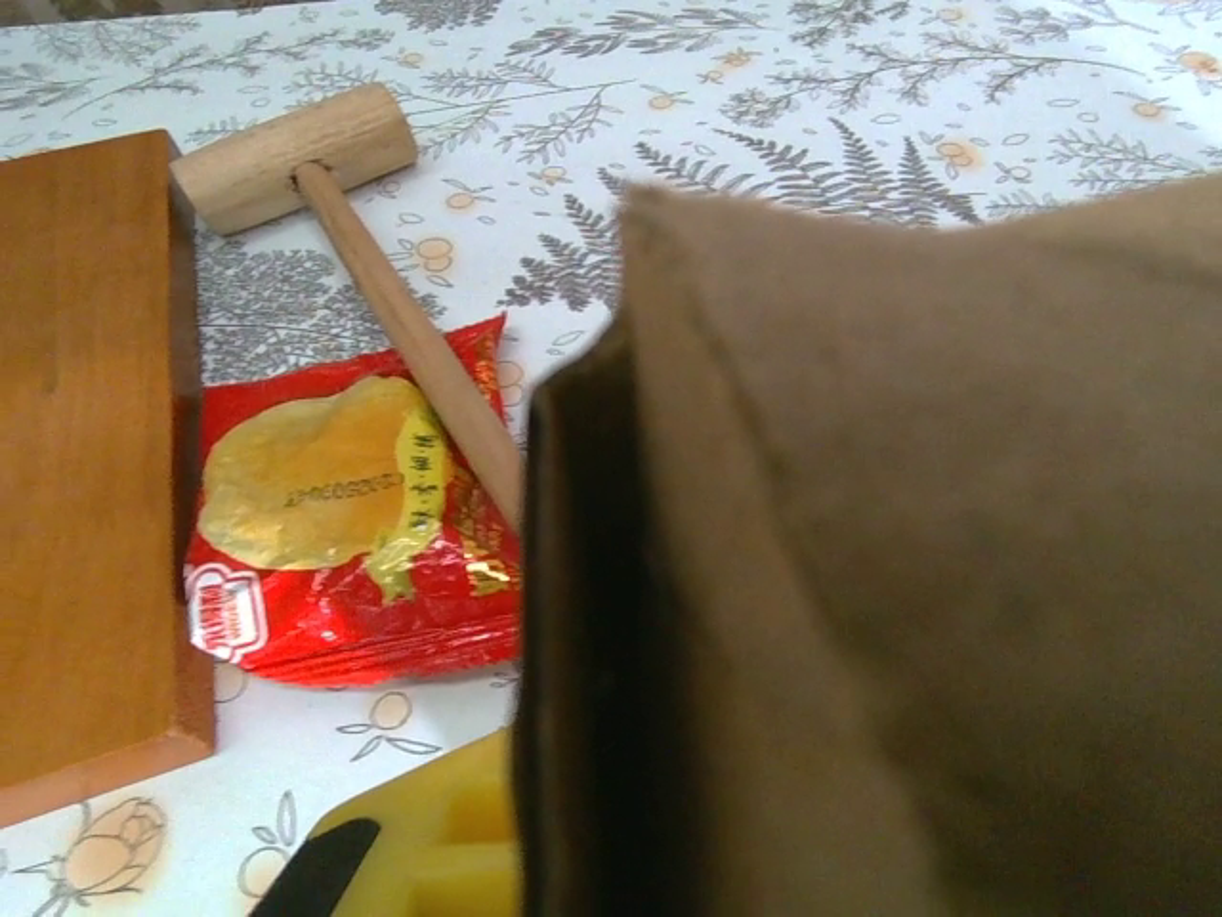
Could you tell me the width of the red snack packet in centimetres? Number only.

6.4

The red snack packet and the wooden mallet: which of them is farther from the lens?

wooden mallet

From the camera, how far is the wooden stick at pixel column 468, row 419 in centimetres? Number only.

17.4

